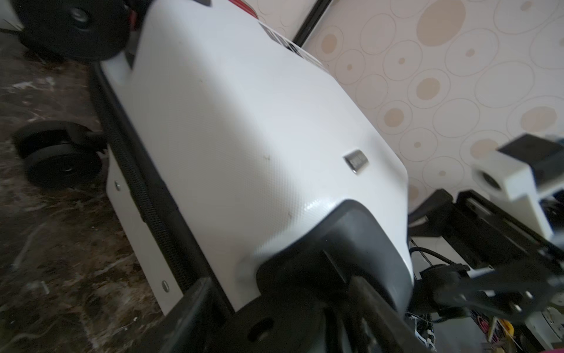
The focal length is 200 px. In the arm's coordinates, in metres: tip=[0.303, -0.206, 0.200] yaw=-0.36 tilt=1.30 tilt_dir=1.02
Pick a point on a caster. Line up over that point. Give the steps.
Caster: at (57, 147)
Spot straight below the gripper: (255, 300)
Error right in the picture ≈ -0.169 m
Error up in the picture ≈ 0.123 m
Picture right, in the arm's axes = (cos(yaw), sin(yaw)) = (cos(-0.36), sin(-0.36)) = (0.936, -0.352)
Picture up, in the arm's axes = (-sin(yaw), cos(yaw)) = (0.352, 0.936)
Move = error right × picture right + error up × picture up = -0.169 × (0.936, -0.352) + 0.123 × (0.352, 0.936) = (-0.115, 0.175) m
Target = tip + move = (0.303, -0.206) + (-0.115, 0.175) = (0.188, -0.031) m
Length of the move = √((-0.115)² + 0.175²) = 0.209 m
Already lined up (within 0.02 m)? 0.209 ≥ 0.02, so no
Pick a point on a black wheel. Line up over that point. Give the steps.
Black wheel: at (59, 166)
Spot straight below the gripper: (255, 300)
Error right in the picture ≈ -0.164 m
Error up in the picture ≈ 0.115 m
Picture right, in the arm's axes = (cos(yaw), sin(yaw)) = (cos(-0.36), sin(-0.36)) = (0.936, -0.352)
Picture up, in the arm's axes = (-sin(yaw), cos(yaw)) = (0.352, 0.936)
Move = error right × picture right + error up × picture up = -0.164 × (0.936, -0.352) + 0.115 × (0.352, 0.936) = (-0.113, 0.165) m
Target = tip + move = (0.303, -0.206) + (-0.113, 0.165) = (0.190, -0.041) m
Length of the move = √((-0.113)² + 0.165²) = 0.200 m
Already lined up (within 0.02 m)? 0.200 ≥ 0.02, so no
